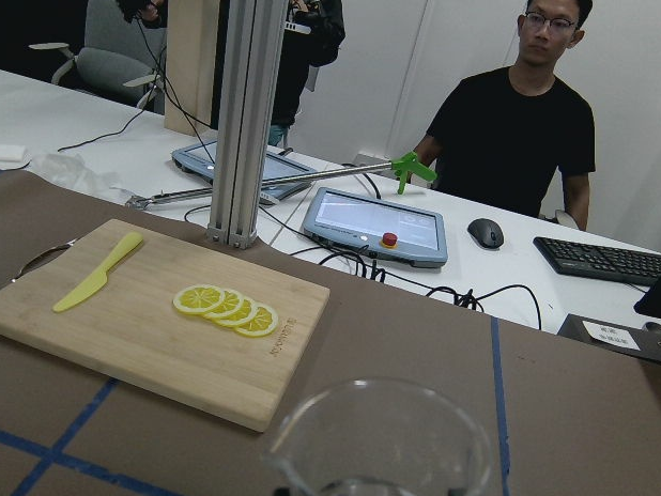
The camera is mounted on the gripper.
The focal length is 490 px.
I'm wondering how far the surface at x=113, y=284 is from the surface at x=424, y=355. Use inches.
15 in

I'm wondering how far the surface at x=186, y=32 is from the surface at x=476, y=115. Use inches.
38 in

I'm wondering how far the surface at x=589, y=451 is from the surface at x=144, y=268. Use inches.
22 in

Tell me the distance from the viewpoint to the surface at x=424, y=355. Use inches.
24 in

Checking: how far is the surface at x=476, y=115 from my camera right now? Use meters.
1.66 m

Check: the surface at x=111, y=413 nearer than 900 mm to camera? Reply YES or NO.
YES

